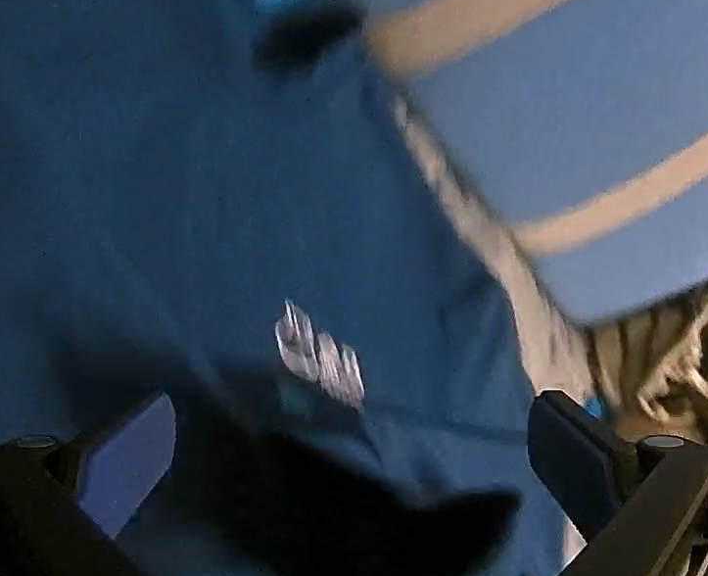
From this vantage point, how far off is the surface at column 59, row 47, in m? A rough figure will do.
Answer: 0.21 meters
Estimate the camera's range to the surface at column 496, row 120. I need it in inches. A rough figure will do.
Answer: 18 inches
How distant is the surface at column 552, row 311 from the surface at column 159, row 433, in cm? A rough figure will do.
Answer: 56 centimeters
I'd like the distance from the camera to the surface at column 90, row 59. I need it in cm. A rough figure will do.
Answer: 22 centimeters
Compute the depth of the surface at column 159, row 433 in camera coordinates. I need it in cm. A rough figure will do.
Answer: 13 centimeters
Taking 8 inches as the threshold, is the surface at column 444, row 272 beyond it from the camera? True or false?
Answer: true
